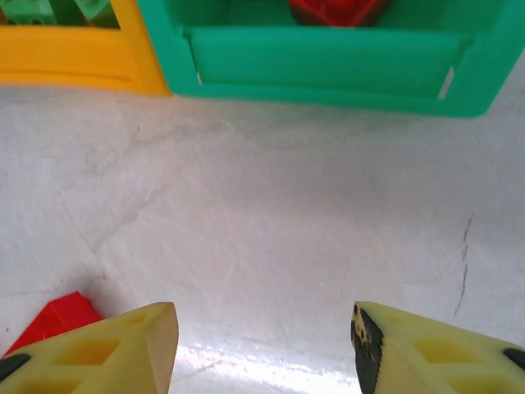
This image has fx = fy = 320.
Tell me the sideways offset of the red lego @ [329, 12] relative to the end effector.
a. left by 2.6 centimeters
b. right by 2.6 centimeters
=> b
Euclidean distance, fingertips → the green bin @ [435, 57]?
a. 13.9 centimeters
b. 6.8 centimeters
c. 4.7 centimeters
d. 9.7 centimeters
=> d
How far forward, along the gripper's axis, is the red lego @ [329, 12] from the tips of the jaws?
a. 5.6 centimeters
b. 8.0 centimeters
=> b
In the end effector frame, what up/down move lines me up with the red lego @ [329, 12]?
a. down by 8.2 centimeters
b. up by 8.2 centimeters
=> b
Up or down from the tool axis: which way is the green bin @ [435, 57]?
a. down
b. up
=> b
